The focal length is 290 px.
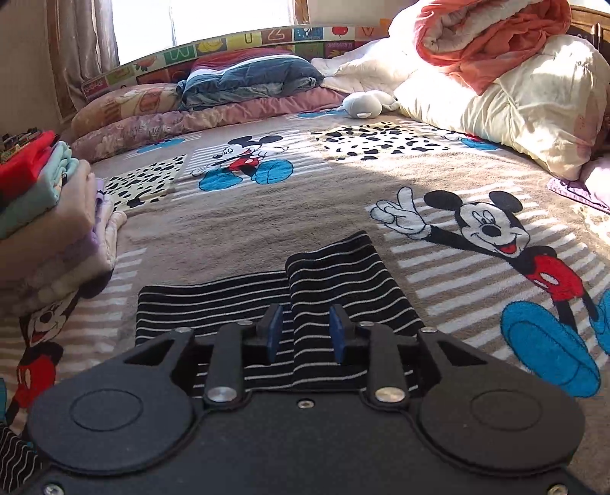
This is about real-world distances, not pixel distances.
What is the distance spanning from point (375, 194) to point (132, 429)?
1.314 ft

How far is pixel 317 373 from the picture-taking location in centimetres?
17.3

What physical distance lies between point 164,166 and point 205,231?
429mm

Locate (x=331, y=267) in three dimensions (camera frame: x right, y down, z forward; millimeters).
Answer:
(23, 20, 256)

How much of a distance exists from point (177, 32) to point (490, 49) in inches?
57.20

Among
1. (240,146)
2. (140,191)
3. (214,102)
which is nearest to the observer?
(140,191)

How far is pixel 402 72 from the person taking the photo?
2.876 feet

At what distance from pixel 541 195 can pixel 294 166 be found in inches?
18.37

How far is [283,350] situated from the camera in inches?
8.05

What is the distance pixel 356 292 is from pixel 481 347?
0.12 meters

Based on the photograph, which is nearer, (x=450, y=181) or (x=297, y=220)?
(x=297, y=220)

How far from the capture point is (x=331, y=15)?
46.52 inches

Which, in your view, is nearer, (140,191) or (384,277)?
(384,277)

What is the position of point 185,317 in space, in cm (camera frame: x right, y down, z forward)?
(-11.1, 6.6, 23.9)

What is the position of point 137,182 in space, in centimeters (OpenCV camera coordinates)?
(-41.5, -15.3, 59.6)

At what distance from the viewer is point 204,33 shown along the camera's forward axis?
3.686ft

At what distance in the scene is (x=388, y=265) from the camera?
283mm

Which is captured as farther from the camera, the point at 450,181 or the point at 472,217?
the point at 450,181

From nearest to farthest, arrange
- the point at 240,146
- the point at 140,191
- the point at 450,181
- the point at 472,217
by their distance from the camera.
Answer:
the point at 472,217 → the point at 450,181 → the point at 140,191 → the point at 240,146

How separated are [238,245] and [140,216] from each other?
235 mm

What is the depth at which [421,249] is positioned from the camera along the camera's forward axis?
0.30 m

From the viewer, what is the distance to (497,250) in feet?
0.91

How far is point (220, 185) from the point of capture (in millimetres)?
495
